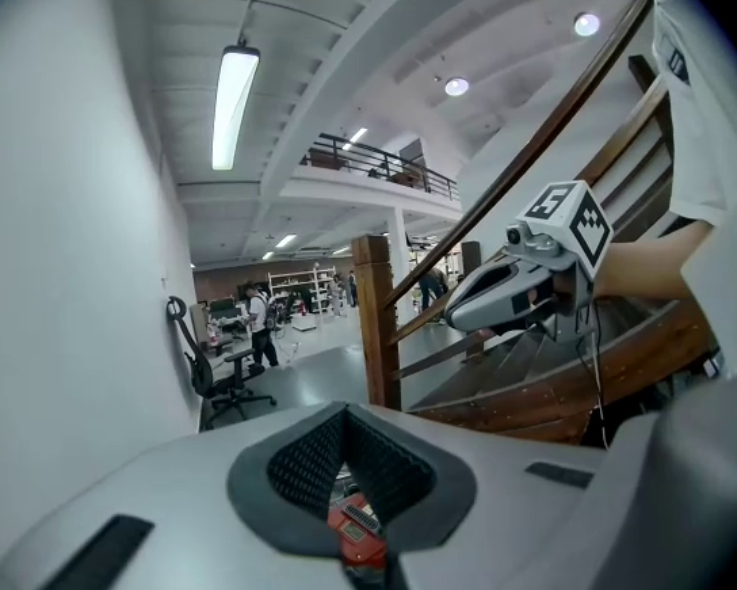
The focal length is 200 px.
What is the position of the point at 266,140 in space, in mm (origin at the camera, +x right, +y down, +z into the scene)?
(-996, -1611, 1668)

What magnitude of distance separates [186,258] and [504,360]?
3.765m

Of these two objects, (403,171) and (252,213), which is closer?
(252,213)

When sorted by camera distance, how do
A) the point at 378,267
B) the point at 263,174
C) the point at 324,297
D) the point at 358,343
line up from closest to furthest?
the point at 378,267, the point at 263,174, the point at 358,343, the point at 324,297

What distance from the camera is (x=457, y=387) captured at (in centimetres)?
131.0

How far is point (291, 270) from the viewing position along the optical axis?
5.806m

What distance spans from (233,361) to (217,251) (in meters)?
4.477

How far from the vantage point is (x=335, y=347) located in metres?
3.274

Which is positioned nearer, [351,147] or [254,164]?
[254,164]

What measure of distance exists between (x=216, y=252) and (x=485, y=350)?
587.3 centimetres

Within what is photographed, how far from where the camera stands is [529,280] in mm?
164

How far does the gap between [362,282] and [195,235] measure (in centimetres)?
443.9

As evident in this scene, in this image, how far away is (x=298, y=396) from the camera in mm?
1815

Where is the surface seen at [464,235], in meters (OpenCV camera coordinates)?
(0.378, -0.236, 0.771)

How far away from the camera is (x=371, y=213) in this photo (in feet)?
14.613

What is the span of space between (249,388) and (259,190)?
2.621 meters

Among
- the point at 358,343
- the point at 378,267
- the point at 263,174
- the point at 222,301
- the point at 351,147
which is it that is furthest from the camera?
the point at 222,301

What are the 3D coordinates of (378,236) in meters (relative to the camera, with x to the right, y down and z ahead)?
(0.060, -0.328, 1.135)

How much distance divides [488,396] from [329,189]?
329.1cm

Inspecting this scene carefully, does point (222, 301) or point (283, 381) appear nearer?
point (283, 381)

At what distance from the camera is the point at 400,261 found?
406.8 centimetres

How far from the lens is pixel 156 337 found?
33.56 inches

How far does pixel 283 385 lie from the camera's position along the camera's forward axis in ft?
6.660
